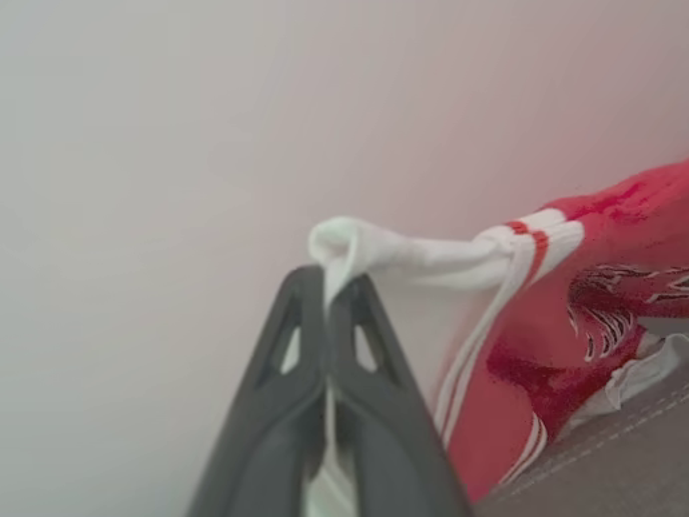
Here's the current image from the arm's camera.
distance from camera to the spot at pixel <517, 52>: 28.1 centimeters
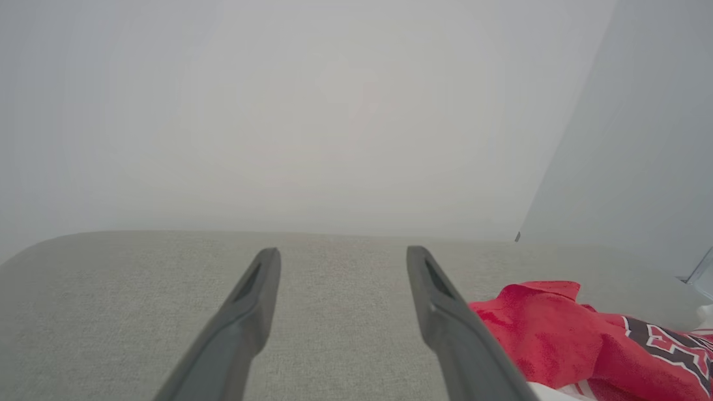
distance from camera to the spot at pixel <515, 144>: 73.7 centimeters
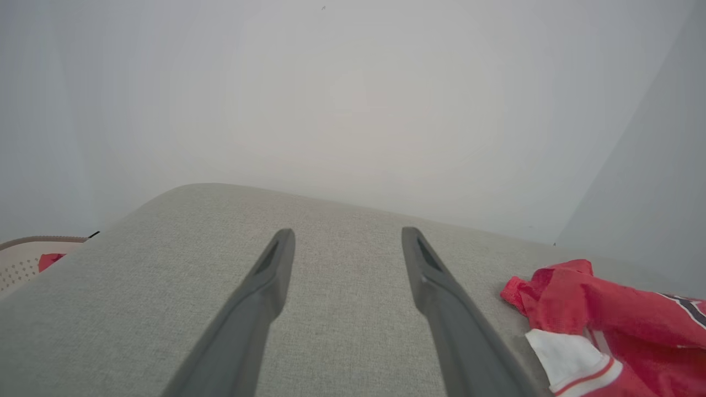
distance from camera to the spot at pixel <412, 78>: 59.9 centimeters
